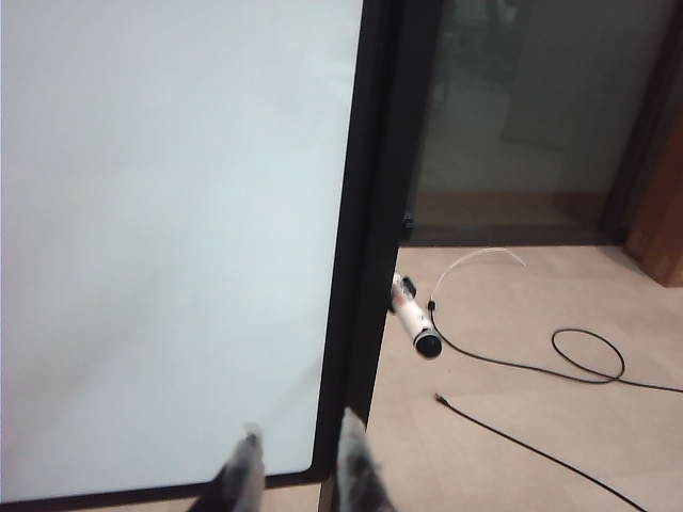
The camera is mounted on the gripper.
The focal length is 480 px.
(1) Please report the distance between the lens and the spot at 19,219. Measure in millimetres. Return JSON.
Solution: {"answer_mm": 253}
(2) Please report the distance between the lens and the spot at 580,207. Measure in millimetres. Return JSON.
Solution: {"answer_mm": 2398}
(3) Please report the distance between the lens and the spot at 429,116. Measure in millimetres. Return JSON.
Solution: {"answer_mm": 1996}
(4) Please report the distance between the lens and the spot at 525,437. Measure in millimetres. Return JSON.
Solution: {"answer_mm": 1316}
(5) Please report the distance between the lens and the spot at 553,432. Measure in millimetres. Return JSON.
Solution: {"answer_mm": 1345}
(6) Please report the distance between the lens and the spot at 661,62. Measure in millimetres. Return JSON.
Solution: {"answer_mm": 2080}
